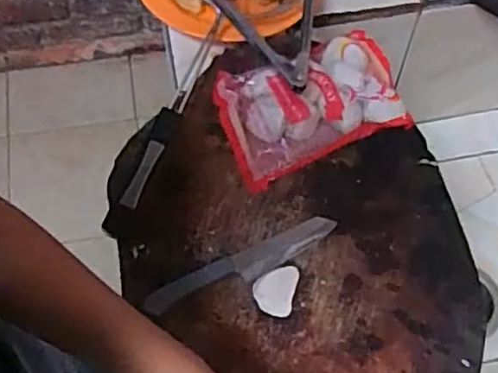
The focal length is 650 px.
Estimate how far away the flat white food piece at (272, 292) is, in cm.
55.8
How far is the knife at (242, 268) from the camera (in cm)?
57.2
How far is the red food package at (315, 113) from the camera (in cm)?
63.0
